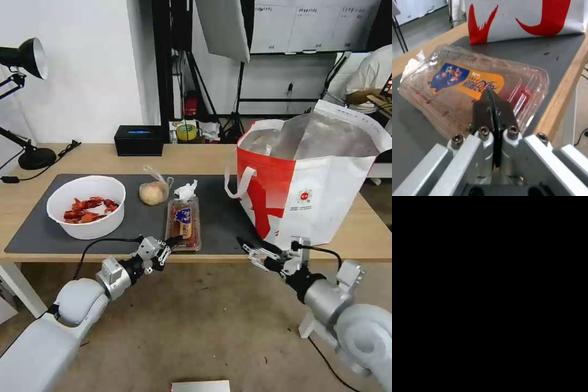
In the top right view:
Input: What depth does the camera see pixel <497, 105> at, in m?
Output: Roughly 0.120 m
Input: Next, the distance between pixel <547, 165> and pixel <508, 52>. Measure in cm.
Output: Roughly 25.9 cm
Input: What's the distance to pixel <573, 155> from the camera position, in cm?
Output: Roughly 7.5 cm
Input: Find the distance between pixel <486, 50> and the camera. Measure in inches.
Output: Roughly 13.5 in
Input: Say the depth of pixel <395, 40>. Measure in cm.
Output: Roughly 221.6 cm
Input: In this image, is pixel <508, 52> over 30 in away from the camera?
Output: No
